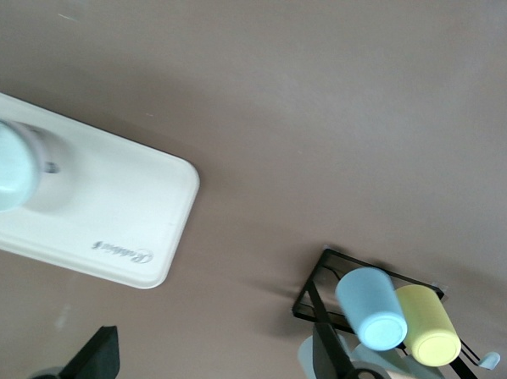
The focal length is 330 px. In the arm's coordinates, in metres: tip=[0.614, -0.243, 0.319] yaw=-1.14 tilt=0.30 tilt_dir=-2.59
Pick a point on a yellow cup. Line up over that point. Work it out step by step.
Yellow cup: pixel (432, 342)
Where the gripper would land: (221, 165)
Error right in the image ≈ 0.247 m
Error up in the image ≈ -0.184 m
Image right, in the arm's axes = (cos(yaw), sin(yaw)) = (cos(-1.14), sin(-1.14)) = (0.418, -0.909)
Image up, in the arm's axes = (-sin(yaw), cos(yaw)) = (0.909, 0.418)
Move = error right * image right + error up * image up = 0.247 * (0.418, -0.909) + (-0.184) * (0.909, 0.418) = (-0.064, -0.301) m
Target = tip + move = (0.614, -0.243) + (-0.064, -0.301) = (0.550, -0.544) m
Distance to move = sqrt((-0.064)^2 + (-0.301)^2) = 0.308 m
Already lined up (within 0.02 m)? 0.308 >= 0.02, so no
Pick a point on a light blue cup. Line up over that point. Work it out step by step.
Light blue cup: pixel (364, 292)
Where the gripper would land: (221, 165)
Error right in the image ≈ 0.174 m
Error up in the image ≈ -0.136 m
Image right, in the arm's axes = (cos(yaw), sin(yaw)) = (cos(-1.14), sin(-1.14)) = (0.418, -0.909)
Image up, in the arm's axes = (-sin(yaw), cos(yaw)) = (0.909, 0.418)
Move = error right * image right + error up * image up = 0.174 * (0.418, -0.909) + (-0.136) * (0.909, 0.418) = (-0.051, -0.215) m
Target = tip + move = (0.614, -0.243) + (-0.051, -0.215) = (0.563, -0.458) m
Distance to move = sqrt((-0.051)^2 + (-0.215)^2) = 0.221 m
Already lined up (within 0.02 m)? 0.221 >= 0.02, so no
